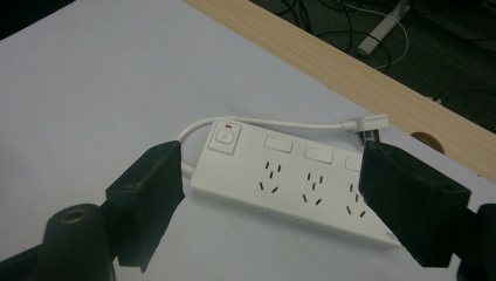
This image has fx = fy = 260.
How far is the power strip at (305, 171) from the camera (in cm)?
27.6
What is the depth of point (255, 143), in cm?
27.4
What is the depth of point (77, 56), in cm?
35.0
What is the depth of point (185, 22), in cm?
39.1
